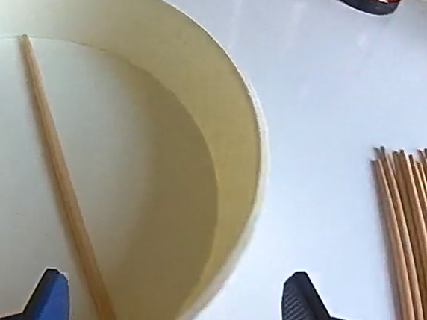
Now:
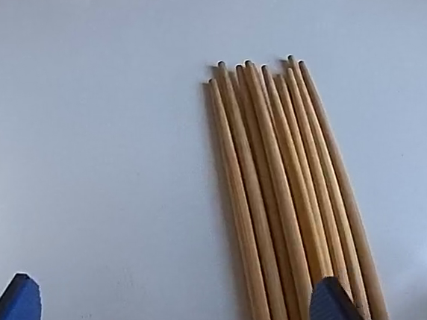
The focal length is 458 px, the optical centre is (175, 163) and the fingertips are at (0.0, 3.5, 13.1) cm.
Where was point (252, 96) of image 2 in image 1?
[406, 179]
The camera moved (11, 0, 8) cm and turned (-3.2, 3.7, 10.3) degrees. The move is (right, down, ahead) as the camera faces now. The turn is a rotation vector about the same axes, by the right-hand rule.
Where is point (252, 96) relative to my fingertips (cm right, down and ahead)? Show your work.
Same point in image 1: (406, 179)
Lens distortion: too large to triangulate
Depth: about 24.8 cm
Right of the camera = (x - centre x) * depth / focal length = (252 - 175) * 24.8 / 458 = 4.2 cm
Down from the camera = (y - centre y) * depth / focal length = (96 - 163) * 24.8 / 458 = -3.6 cm
From the fingertips = (right, down, depth) - fingertips = (4.2, -3.6, 24.8) - (0.0, 3.5, 13.1) = (4.2, -7.1, 11.7) cm
Between the fingers? no
